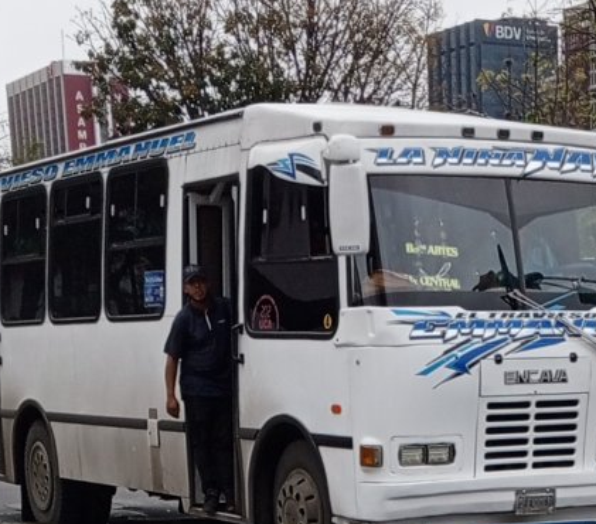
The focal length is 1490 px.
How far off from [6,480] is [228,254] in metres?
4.59

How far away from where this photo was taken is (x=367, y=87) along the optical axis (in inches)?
1467

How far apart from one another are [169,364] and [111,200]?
1.92m

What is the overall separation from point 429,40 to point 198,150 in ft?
91.0

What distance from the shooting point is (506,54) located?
4532 cm

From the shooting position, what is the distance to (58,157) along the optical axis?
42.0 feet

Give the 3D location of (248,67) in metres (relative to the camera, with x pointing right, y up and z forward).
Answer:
(-1.20, 4.73, 36.31)

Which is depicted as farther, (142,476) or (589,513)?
(142,476)

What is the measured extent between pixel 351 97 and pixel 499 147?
1093 inches

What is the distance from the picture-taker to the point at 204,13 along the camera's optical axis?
122ft

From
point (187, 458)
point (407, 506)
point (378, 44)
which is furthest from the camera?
point (378, 44)

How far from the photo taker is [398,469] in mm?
8756

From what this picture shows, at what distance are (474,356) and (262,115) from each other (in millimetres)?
2220

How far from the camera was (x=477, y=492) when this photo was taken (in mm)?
8885

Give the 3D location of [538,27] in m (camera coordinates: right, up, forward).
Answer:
(6.21, 6.04, 38.47)

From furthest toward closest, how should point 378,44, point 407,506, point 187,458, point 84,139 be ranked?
point 84,139 > point 378,44 > point 187,458 > point 407,506

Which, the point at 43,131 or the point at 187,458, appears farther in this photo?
the point at 43,131

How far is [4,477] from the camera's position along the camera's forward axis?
45.3 feet

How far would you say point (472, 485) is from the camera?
8863mm

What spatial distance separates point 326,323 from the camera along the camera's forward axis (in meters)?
9.11

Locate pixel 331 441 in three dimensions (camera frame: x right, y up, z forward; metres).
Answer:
(0.21, -1.09, 9.03)

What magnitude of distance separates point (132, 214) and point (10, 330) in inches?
106

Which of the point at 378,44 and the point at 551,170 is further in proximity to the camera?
the point at 378,44
